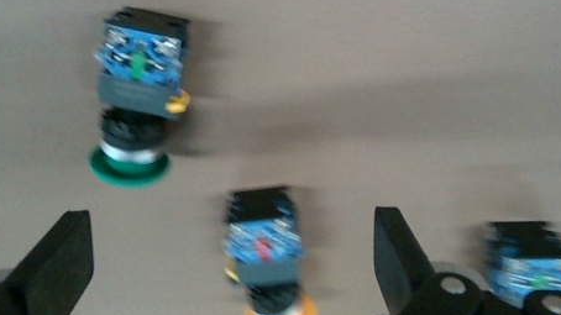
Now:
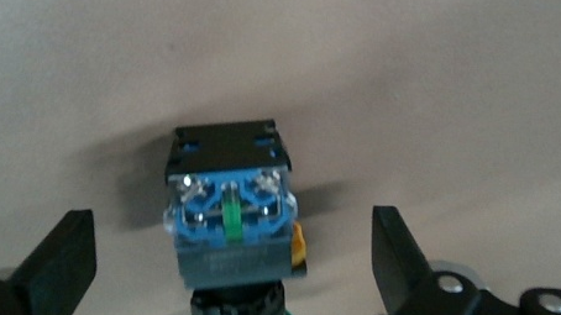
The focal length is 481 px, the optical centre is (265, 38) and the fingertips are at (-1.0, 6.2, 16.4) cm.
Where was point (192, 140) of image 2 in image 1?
[129, 13]
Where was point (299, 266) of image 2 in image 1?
[175, 113]
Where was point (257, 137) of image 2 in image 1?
[171, 23]
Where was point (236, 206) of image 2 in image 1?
[142, 57]
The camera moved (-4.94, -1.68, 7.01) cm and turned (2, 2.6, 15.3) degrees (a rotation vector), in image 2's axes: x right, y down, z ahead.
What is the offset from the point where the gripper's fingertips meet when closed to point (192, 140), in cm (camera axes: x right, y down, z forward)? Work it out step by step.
In image 1: (129, 13)
Lens distortion: small
Corrected for the turn = (129, 13) rotated by (-2, -2.6, -15.3) degrees = (106, 70)
Parallax in x = 106 - 192 = -86 px
Pixels from centre = 106 - 265 = -159 px
Depth = (focal length * move right - pixels from centre * move ahead) / parallax = (481 * (-4.94) - (-159) * 7.01) / (-86) = (-2376.14 - (-1114.59)) / (-86) = -1261.55 / (-86) = 14.7 cm
Right of the camera = (x - centre x) * depth / focal length = (192 - 265) * 14.7 / 481 = -2.2 cm
Down from the camera = (y - centre y) * depth / focal length = (140 - 38) * 14.7 / 481 = 3.1 cm
Offset = (right, down, depth) - fingertips = (-2.2, 3.1, 14.7) - (-1.0, 6.2, 16.4) = (-1.2, -3.1, -1.7) cm
Between the fingers? no
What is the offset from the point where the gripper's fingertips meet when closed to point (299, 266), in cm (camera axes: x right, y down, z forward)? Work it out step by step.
In image 1: (175, 113)
Lens distortion: small
Corrected for the turn = (175, 113) rotated by (-2, -2.6, -15.3) degrees = (177, 155)
Parallax in x = 177 - 299 = -122 px
Pixels from centre = 177 - 265 = -88 px
Depth = (focal length * move right - pixels from centre * move ahead) / parallax = (481 * (-4.94) - (-88) * 7.01) / (-122) = (-2376.14 - (-616.88)) / (-122) = -1759.26 / (-122) = 14.4 cm
Right of the camera = (x - centre x) * depth / focal length = (299 - 265) * 14.4 / 481 = 1.0 cm
Down from the camera = (y - centre y) * depth / focal length = (266 - 38) * 14.4 / 481 = 6.8 cm
Offset = (right, down, depth) - fingertips = (1.0, 6.8, 14.4) - (-1.0, 6.2, 16.4) = (2.0, 0.6, -2.0) cm
Between the fingers? maybe
